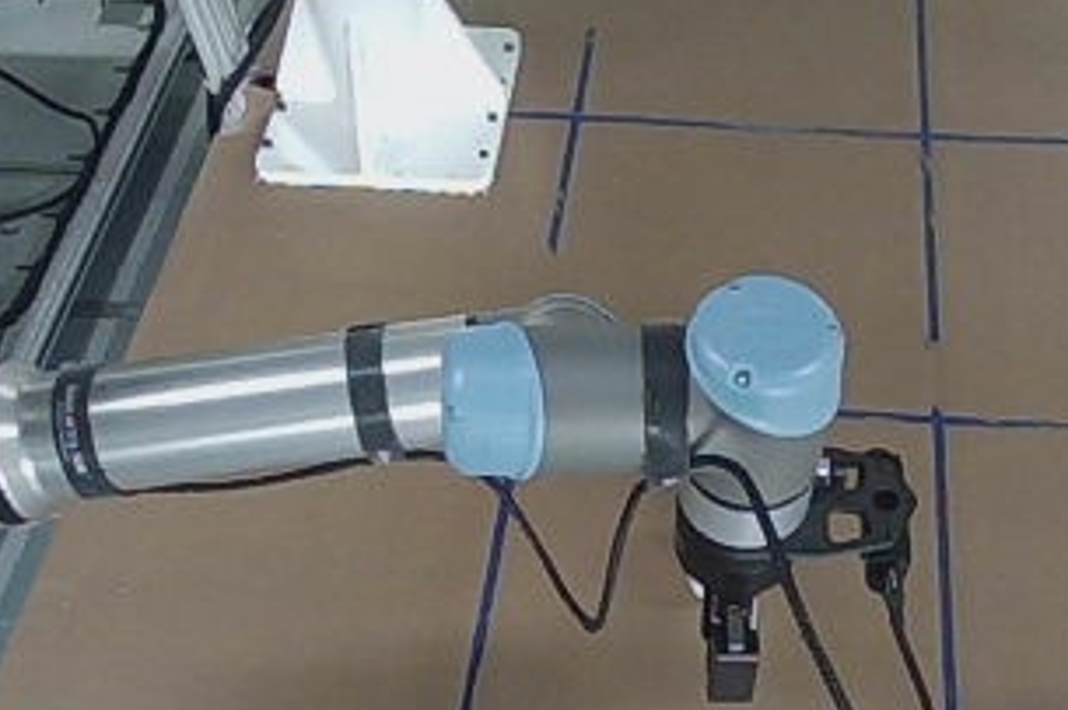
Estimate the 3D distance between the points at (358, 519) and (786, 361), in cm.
67.9
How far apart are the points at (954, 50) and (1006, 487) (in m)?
0.635
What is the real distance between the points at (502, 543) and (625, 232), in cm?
40.2
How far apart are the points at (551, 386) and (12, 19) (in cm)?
270.6
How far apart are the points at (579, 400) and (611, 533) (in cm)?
55.7
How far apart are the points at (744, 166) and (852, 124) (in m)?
0.144
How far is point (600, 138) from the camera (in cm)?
146.3
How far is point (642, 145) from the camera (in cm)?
145.9
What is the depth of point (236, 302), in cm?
131.8
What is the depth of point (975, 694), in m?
1.078
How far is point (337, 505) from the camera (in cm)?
118.5
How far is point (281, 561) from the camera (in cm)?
114.9
